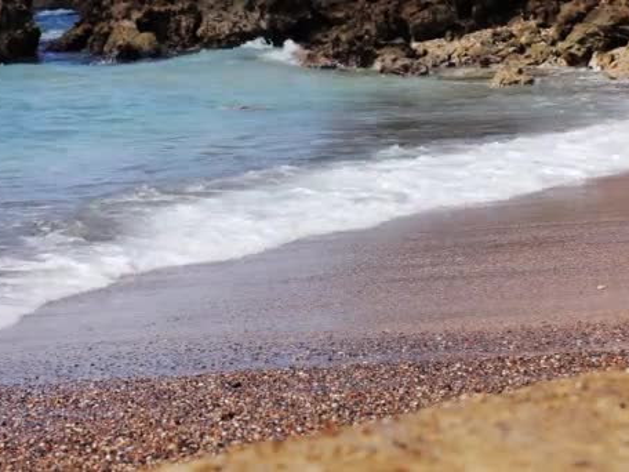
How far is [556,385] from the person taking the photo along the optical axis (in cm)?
312

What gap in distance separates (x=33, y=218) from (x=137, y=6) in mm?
28404

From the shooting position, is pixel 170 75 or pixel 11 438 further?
pixel 170 75

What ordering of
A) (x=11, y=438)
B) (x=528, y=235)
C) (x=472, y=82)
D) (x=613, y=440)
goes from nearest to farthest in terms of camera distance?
(x=613, y=440), (x=11, y=438), (x=528, y=235), (x=472, y=82)

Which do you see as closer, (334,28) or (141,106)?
(141,106)

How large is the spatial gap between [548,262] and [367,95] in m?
14.7

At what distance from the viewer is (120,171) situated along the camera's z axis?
37.1 feet

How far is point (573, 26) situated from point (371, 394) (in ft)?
82.8

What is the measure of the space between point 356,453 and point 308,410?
157cm

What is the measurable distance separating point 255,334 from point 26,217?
154 inches

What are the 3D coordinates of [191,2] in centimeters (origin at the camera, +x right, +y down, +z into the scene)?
(-424, -802, 3539)

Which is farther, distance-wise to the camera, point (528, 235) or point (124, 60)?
point (124, 60)

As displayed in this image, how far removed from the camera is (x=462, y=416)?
2.88 m

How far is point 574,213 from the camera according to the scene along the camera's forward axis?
8.44 meters

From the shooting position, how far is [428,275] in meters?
6.64

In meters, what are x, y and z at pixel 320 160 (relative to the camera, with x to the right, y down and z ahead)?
(0.07, -0.86, 11.83)

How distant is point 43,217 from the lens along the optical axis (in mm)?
8702

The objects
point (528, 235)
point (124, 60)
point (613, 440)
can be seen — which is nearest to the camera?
point (613, 440)

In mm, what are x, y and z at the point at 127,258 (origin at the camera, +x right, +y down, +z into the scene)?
(-1304, 159, 7194)

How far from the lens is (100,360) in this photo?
16.9 feet

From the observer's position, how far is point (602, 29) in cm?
2650

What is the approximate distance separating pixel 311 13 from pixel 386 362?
98.8ft

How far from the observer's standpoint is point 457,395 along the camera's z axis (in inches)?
171
